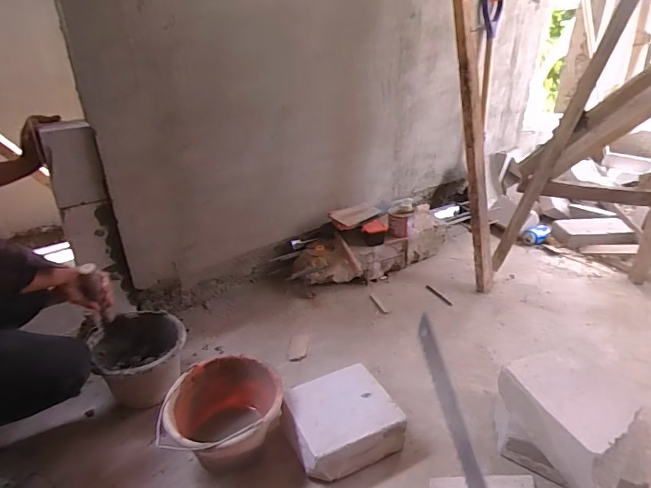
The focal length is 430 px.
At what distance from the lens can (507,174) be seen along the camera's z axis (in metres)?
2.146

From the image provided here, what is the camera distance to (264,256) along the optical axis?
1548 millimetres

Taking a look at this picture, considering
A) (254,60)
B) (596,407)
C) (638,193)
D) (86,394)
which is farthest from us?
(638,193)

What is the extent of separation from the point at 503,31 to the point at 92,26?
63.34 inches

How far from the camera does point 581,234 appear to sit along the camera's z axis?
1756 millimetres

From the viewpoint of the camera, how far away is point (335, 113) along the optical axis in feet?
4.881

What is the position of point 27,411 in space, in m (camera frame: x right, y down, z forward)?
(-0.671, 0.378, 0.971)

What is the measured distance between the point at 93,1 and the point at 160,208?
1.923 feet

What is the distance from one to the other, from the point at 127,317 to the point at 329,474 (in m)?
0.675

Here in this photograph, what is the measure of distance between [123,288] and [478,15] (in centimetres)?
170.4

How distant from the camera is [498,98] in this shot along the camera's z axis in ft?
6.584

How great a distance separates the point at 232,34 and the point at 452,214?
3.769 ft

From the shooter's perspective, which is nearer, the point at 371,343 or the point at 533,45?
the point at 371,343

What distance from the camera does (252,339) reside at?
131.7 centimetres

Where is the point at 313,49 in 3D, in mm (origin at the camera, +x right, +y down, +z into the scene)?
(-36, -612, 1353)

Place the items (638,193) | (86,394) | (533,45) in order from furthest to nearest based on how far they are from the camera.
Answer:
1. (533,45)
2. (638,193)
3. (86,394)

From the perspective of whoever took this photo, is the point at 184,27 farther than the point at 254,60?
No

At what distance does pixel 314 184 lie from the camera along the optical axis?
60.73 inches

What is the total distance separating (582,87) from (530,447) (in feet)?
3.409

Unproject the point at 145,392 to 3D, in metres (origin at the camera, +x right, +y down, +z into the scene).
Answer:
(-0.434, 0.358, 1.040)

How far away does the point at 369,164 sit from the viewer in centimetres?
167.9

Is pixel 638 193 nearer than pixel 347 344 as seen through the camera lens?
No

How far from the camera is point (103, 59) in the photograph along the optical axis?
1.084m
